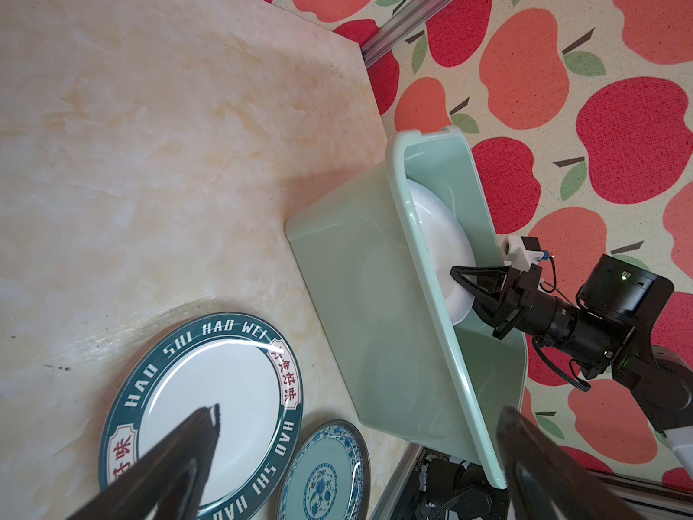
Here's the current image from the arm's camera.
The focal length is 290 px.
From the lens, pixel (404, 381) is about 0.336 metres away.
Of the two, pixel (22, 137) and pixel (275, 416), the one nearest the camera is pixel (22, 137).
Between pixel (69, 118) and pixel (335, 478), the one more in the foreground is pixel (69, 118).
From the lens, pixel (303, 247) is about 0.373 metres away.
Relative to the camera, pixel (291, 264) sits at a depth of 0.387 metres.
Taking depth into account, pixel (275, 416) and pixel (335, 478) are 0.126 metres apart.
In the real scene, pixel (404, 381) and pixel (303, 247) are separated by 0.193 metres, point to point.
